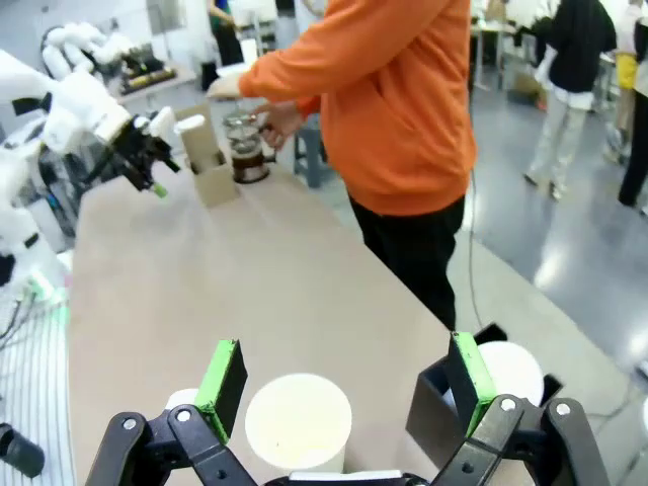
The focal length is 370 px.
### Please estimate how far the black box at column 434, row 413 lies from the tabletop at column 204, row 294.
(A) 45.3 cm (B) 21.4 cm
(A) 45.3 cm

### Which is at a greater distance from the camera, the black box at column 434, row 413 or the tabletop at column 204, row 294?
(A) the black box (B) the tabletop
(B) the tabletop

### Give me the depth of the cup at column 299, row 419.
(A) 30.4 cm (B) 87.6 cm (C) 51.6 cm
(A) 30.4 cm

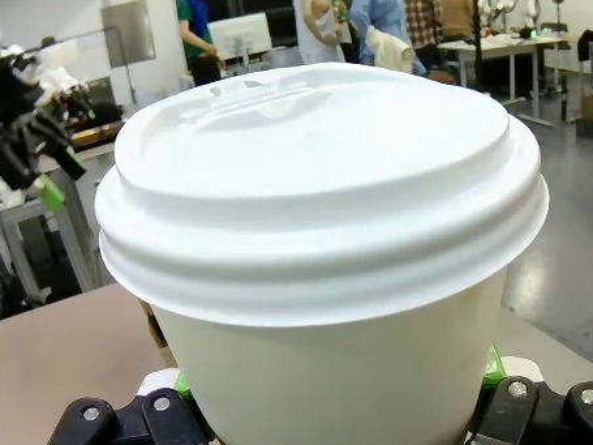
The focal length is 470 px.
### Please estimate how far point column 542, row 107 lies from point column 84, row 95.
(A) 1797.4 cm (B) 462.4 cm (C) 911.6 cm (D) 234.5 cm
(B) 462.4 cm

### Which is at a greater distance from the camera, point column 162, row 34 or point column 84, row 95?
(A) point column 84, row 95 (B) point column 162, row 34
(B) point column 162, row 34

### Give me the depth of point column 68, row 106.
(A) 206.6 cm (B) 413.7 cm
(A) 206.6 cm

